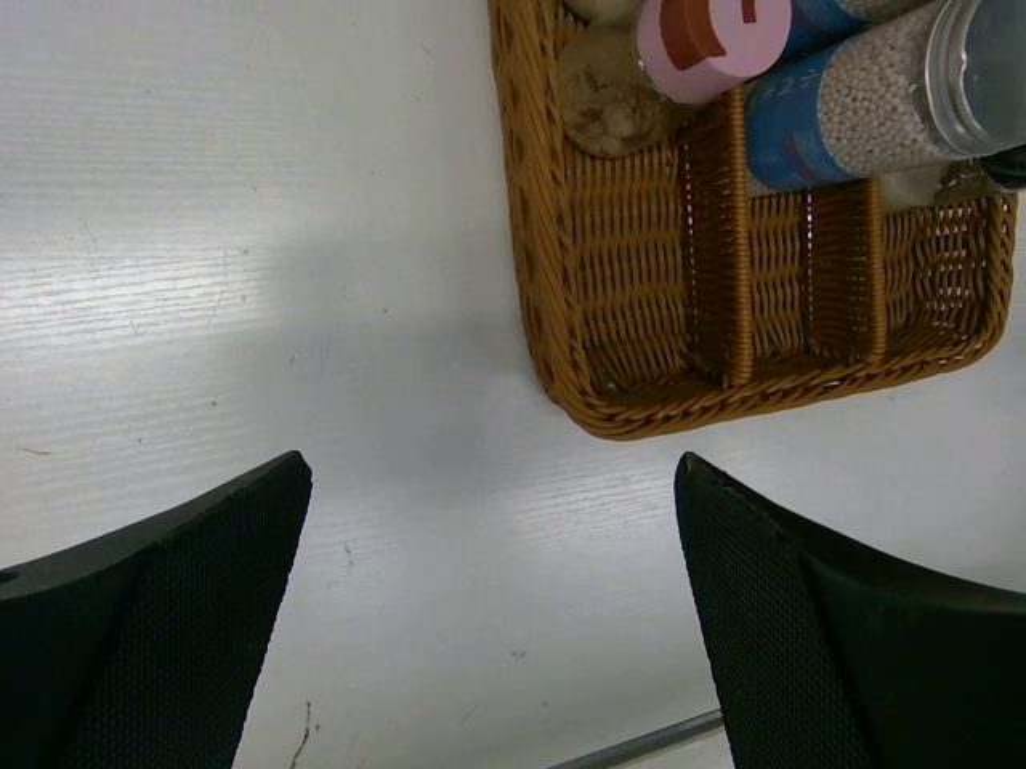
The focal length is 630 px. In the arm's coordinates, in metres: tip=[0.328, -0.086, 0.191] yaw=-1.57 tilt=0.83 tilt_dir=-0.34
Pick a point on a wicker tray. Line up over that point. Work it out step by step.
Wicker tray: pixel (685, 305)
Where the gripper would land: (382, 384)
Error right in the image ≈ 0.169 m
Error up in the image ≈ 0.041 m
Image right, in the arm's axes = (cos(yaw), sin(yaw)) = (cos(-1.57), sin(-1.57)) = (0.001, -1.000)
Image up, in the arm's axes = (-sin(yaw), cos(yaw)) = (1.000, 0.001)
Move = error right × image right + error up × image up = 0.169 × (0.001, -1.000) + 0.041 × (1.000, 0.001) = (0.041, -0.169) m
New position = tip + move = (0.328, -0.086) + (0.041, -0.169) = (0.369, -0.255) m
Length of the move = √(0.041² + (-0.169)²) = 0.174 m
Lined up before moving (within 0.02 m)? 0.174 ≥ 0.02, so no
